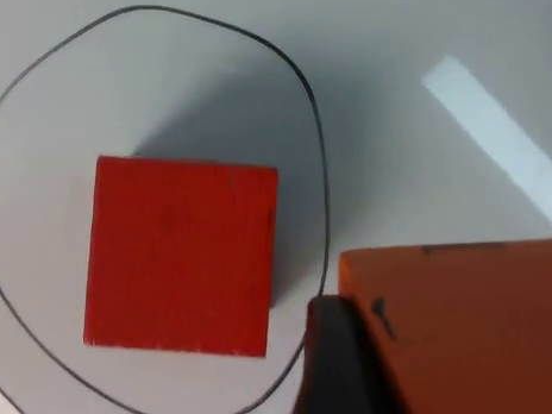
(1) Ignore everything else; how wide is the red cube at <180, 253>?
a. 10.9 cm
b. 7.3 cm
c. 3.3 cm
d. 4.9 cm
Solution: d
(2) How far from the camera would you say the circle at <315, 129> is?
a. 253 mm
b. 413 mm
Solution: a
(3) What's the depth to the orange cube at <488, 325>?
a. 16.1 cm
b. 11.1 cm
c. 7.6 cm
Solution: b
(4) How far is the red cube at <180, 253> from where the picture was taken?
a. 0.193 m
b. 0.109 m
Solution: a
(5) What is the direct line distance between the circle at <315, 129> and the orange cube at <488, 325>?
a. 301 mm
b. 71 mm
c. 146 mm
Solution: c
